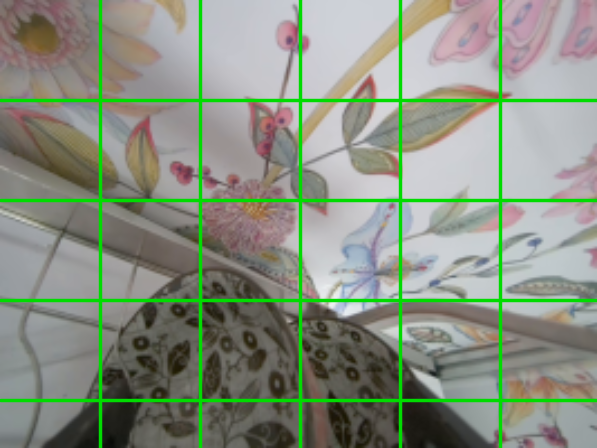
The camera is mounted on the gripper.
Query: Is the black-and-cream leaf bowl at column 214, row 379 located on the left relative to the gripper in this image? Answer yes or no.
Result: yes
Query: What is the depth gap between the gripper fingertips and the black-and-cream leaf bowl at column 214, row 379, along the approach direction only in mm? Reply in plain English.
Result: Something like 41 millimetres.
